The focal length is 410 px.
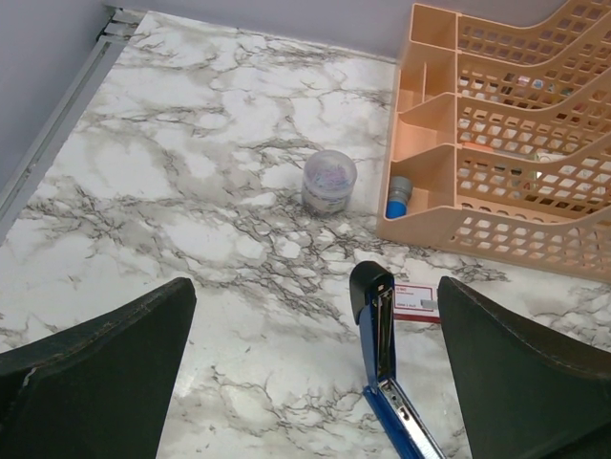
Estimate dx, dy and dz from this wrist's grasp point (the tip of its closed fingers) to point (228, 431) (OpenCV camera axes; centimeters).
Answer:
(-7.2, 16.1, 22.4)

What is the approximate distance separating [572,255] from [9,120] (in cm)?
67.4

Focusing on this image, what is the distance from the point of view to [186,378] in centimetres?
39.3

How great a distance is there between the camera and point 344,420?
15.06 inches

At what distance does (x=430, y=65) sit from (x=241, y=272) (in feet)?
1.18

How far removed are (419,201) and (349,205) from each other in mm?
87

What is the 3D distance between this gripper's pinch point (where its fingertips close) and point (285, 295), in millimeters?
294

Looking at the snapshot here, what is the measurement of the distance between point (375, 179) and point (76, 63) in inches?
17.69

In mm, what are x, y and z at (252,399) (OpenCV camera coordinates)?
(-49, 158, 387)

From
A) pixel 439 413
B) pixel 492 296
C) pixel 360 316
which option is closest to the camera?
pixel 360 316

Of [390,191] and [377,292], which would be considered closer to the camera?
[377,292]

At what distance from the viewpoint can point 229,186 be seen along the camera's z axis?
49.8cm

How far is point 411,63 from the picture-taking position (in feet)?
1.77

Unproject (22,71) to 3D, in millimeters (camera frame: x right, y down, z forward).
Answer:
(-343, -192, 525)

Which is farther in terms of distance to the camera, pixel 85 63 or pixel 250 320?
pixel 85 63

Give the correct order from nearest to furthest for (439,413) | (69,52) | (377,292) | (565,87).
1. (377,292)
2. (439,413)
3. (565,87)
4. (69,52)

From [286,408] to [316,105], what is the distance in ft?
1.27

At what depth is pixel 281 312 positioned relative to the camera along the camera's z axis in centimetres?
42.9

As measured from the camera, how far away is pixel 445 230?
439mm

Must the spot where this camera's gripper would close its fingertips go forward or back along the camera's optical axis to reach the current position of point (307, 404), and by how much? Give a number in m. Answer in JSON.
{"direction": "forward", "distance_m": 0.239}

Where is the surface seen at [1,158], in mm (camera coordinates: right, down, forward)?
(-357, -84, 510)

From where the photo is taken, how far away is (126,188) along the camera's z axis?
48.6 cm

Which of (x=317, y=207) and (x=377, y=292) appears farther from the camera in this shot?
(x=317, y=207)

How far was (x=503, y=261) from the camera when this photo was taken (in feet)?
1.55

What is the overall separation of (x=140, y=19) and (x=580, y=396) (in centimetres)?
73.1

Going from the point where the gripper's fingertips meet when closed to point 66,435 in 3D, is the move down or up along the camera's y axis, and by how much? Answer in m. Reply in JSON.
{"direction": "down", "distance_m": 0.018}

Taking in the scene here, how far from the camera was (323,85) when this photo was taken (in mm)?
592
